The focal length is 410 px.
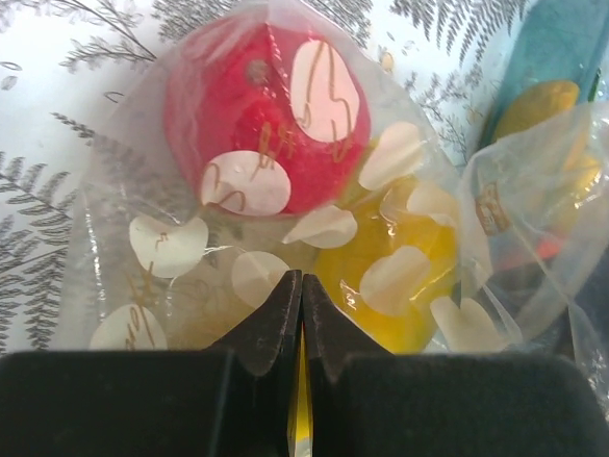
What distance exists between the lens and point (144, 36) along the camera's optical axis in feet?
0.512

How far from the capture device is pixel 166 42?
0.162 meters

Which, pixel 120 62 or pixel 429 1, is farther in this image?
pixel 429 1

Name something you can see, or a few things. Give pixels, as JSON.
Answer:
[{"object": "red tomato", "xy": [267, 113]}]

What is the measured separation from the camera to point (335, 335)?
0.284 feet

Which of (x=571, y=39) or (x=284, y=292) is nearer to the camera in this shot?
(x=284, y=292)

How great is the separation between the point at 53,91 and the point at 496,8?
295mm

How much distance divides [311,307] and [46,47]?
0.126m

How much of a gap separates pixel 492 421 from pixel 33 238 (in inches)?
6.60

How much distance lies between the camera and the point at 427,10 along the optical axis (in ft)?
0.818

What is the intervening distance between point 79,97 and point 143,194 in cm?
4.1

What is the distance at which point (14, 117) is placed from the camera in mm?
138

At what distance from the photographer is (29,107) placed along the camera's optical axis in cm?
14.0

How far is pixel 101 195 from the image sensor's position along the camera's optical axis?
0.161m

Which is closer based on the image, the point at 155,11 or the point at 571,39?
the point at 155,11

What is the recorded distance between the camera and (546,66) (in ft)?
0.956

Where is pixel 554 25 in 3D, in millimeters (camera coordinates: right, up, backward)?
(176, 143, -285)

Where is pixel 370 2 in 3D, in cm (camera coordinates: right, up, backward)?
(3.5, 12.2, -22.0)
